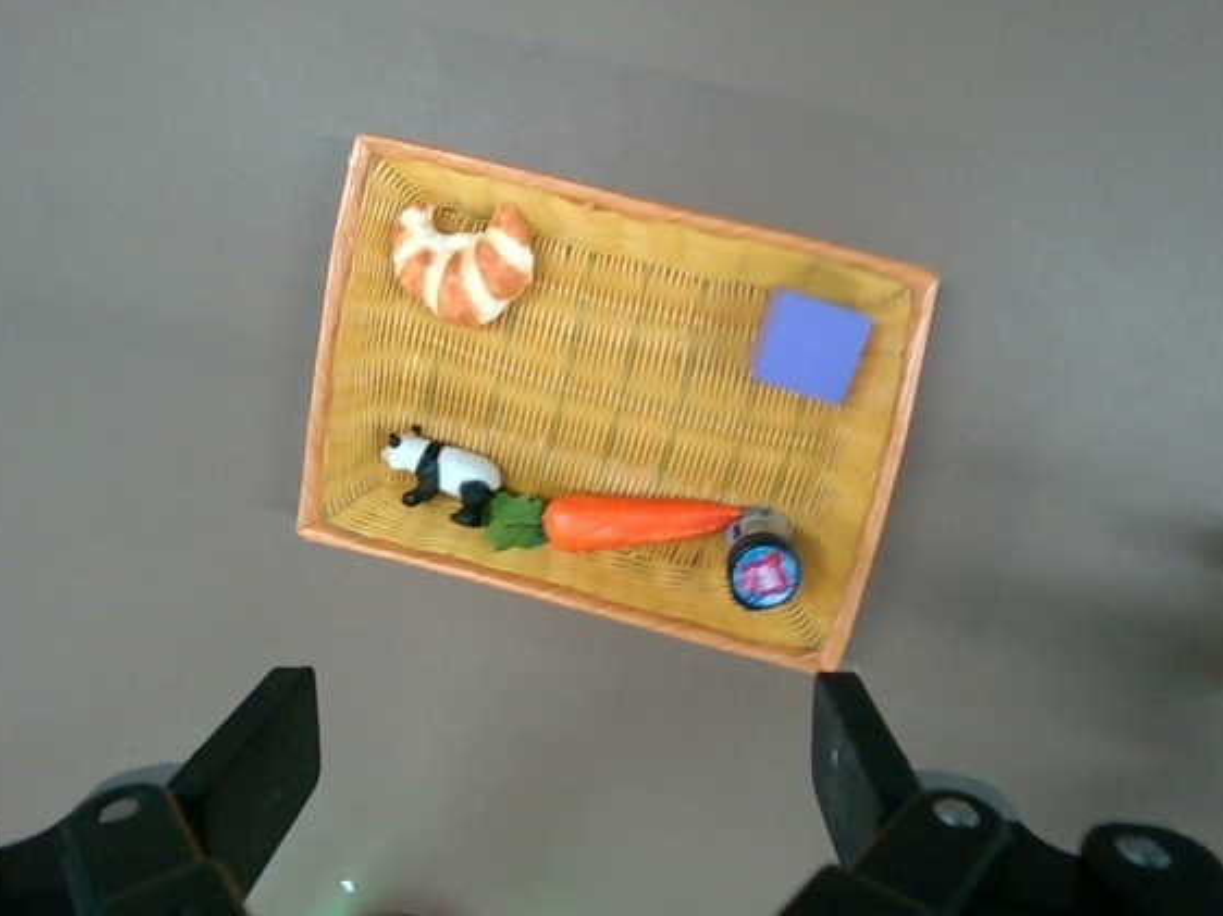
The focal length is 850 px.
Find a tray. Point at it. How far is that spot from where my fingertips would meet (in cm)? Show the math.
Where the fingertips would meet: at (565, 722), depth: about 16.4 cm
Tray: at (612, 384), depth: about 62.3 cm
Forward = object depth - fingertip depth = 62.3 - 16.4 = 45.9 cm
Right of the fingertips: about 0.6 cm
Down from the fingertips: about -7.6 cm
Total distance = sqrt(forward^2 + right^2 + down^2) = sqrt(45.9^2 + 0.6^2 + (-7.6)^2) = 46.5 cm
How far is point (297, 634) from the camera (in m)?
0.677
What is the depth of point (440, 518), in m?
0.623
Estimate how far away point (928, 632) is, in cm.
63.6
